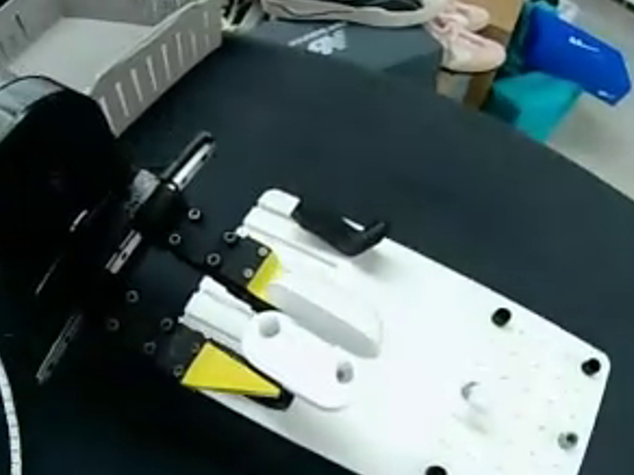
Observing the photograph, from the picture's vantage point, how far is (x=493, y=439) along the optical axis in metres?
0.26

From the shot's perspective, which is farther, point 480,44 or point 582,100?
point 582,100

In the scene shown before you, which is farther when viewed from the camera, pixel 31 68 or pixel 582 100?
pixel 582 100

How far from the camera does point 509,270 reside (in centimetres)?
33.6

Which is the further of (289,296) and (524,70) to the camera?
(524,70)

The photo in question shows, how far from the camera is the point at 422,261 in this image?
0.33 metres

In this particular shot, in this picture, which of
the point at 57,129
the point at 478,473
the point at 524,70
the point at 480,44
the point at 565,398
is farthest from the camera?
the point at 524,70

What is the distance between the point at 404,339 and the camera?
299mm

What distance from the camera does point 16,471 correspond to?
0.25m

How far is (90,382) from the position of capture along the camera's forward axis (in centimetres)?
29.1

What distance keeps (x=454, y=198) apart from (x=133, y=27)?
1.507 ft

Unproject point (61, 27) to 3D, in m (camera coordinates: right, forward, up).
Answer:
(-0.369, 0.552, 0.337)

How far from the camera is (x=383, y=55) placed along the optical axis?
673 millimetres

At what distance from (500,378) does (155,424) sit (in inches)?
9.43

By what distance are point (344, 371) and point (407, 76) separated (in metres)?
0.64

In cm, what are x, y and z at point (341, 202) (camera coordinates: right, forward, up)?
(1.9, 36.5, 2.8)

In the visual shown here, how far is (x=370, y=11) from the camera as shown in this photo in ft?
2.22

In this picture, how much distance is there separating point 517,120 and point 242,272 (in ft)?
3.71

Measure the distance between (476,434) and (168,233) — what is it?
8.82 inches

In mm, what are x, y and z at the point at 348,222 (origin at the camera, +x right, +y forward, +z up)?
(23, 344, 12)

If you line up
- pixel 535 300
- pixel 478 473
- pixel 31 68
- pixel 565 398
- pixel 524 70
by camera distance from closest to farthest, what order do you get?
pixel 478 473 → pixel 565 398 → pixel 535 300 → pixel 31 68 → pixel 524 70

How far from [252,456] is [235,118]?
297mm

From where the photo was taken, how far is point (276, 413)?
0.28m
